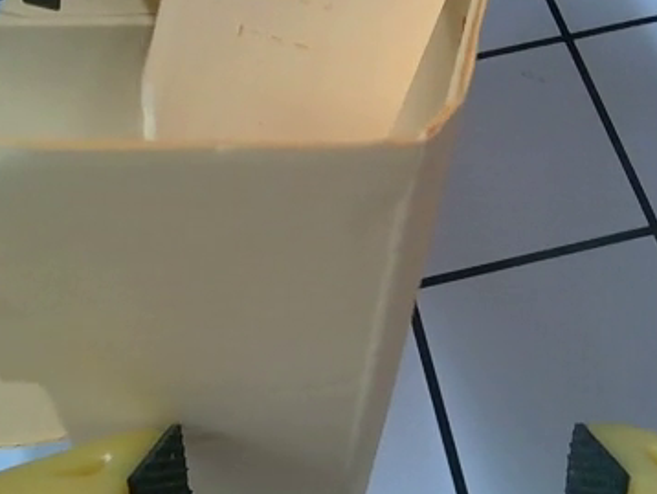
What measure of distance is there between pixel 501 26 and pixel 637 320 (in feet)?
0.482

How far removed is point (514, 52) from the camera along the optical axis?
31.8cm

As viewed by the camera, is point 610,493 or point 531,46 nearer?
point 610,493

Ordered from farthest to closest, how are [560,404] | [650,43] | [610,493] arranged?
1. [650,43]
2. [560,404]
3. [610,493]

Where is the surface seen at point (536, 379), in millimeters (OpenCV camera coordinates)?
(74, 47, 258)

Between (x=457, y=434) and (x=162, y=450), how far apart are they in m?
0.182

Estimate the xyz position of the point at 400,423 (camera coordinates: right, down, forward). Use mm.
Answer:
(26, 61, 256)

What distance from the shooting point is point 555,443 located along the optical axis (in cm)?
24.8

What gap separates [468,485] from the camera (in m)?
0.246

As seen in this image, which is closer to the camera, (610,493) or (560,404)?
(610,493)

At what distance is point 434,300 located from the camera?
10.79 inches

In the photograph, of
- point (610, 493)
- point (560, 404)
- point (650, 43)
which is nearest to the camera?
point (610, 493)

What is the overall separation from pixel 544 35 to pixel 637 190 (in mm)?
86

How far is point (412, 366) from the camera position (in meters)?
0.265

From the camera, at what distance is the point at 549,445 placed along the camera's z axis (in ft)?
0.814

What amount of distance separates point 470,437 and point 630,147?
0.448 ft

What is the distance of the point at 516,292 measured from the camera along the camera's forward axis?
272 mm

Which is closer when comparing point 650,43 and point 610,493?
point 610,493

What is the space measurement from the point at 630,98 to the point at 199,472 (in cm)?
26.3

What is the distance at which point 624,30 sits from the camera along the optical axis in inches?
12.48

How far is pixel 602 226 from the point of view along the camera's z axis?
27.9 centimetres

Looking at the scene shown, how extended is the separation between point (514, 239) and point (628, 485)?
21.2cm

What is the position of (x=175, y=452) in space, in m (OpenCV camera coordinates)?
(-0.019, 0.025, 0.093)
